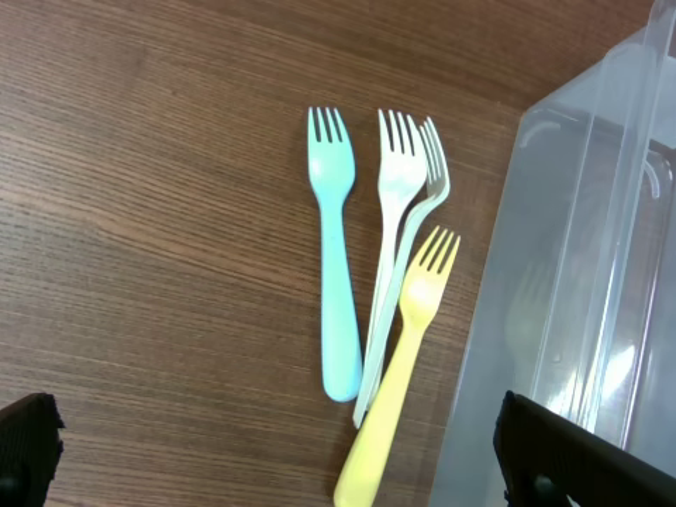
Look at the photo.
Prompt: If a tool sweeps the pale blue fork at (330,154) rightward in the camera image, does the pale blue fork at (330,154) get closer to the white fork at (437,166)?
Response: Yes.

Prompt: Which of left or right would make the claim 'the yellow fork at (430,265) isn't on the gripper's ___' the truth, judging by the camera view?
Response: Left.

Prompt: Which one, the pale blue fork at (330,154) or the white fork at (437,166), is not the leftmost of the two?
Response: The white fork.

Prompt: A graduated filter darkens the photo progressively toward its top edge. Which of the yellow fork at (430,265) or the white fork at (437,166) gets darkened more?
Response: The white fork.

